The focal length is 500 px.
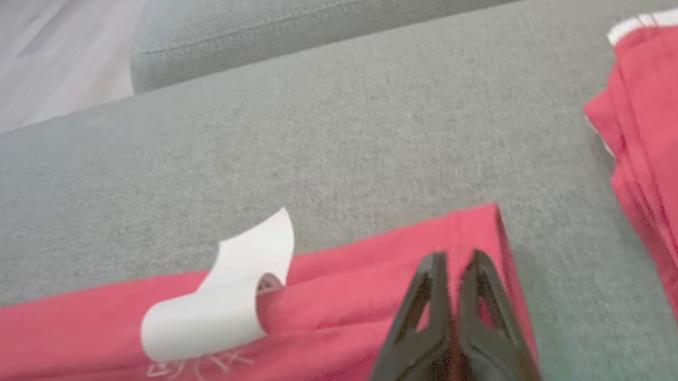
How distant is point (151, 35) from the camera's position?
20.94 inches

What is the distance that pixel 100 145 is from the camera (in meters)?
0.320

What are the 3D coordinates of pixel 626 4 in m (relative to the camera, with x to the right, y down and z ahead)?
(0.161, -0.107, 0.261)

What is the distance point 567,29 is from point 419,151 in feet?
0.394

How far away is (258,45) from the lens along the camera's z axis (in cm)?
48.4

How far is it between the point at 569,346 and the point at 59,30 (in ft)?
6.395

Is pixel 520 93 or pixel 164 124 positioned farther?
pixel 164 124

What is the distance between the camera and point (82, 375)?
0.457 ft

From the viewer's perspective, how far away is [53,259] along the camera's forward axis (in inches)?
9.73

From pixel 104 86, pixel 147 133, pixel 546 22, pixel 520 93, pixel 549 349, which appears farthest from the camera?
pixel 104 86

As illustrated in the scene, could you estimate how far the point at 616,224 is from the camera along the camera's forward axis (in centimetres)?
15.5

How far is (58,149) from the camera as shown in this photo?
0.335 metres

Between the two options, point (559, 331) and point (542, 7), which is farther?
point (542, 7)

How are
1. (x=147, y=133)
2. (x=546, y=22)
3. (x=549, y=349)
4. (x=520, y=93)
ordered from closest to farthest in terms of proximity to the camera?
(x=549, y=349)
(x=520, y=93)
(x=546, y=22)
(x=147, y=133)

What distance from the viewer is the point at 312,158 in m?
0.235

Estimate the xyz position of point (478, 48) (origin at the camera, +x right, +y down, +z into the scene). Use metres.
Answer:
(0.075, -0.077, 0.266)

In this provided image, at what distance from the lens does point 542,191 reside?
176 millimetres

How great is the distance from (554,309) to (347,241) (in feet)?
0.265

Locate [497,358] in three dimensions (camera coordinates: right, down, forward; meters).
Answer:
(0.023, 0.025, 0.069)

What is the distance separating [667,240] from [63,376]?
16.5 centimetres

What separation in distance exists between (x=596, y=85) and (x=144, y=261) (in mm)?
208

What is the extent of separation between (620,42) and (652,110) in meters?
0.042
